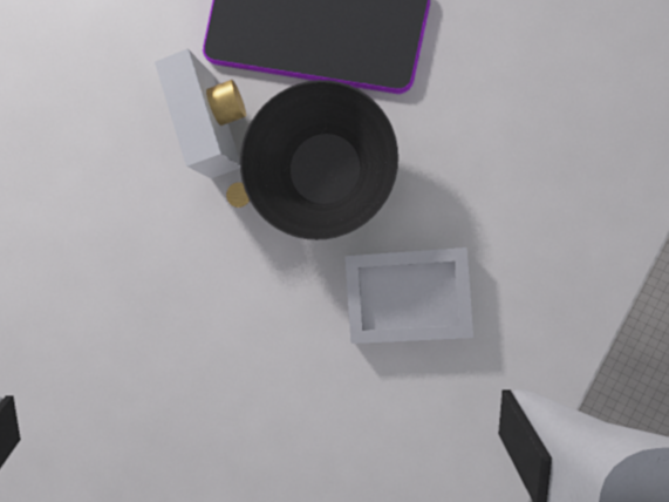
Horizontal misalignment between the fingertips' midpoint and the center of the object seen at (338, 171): 11.3 centimetres
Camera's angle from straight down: 8°
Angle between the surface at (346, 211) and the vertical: 38°
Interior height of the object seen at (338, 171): 3.5 centimetres
